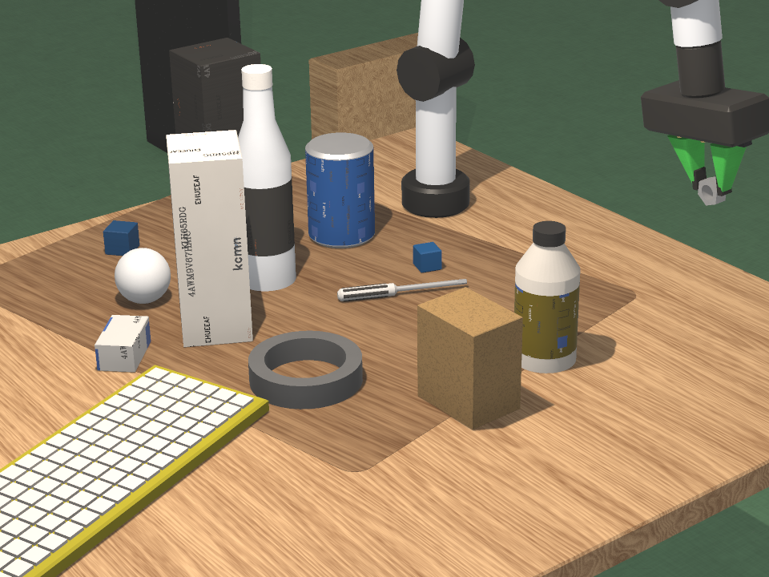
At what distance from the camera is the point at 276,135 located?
1570 millimetres

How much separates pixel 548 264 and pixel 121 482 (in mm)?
432

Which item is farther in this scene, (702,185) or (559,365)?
(702,185)

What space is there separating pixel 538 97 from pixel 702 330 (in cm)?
276.1

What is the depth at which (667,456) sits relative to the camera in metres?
1.33

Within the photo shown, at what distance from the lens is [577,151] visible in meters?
3.88

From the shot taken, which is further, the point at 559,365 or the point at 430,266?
the point at 430,266

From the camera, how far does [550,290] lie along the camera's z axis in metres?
1.43

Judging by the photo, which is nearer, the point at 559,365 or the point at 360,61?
the point at 559,365

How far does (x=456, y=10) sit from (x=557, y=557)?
0.70 meters

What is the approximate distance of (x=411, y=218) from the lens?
1.79 metres

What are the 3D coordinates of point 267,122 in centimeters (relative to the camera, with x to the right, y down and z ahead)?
(-11.6, -16.6, 156.1)

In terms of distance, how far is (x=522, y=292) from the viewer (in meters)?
1.44

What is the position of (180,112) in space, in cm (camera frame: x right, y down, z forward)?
(-22.3, -19.2, 171.1)

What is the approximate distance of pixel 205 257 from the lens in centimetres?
148.0

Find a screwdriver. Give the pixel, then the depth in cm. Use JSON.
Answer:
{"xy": [388, 289], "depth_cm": 160.3}

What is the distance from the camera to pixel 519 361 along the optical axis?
1.38 meters

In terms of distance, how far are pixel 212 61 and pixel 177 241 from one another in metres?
0.27
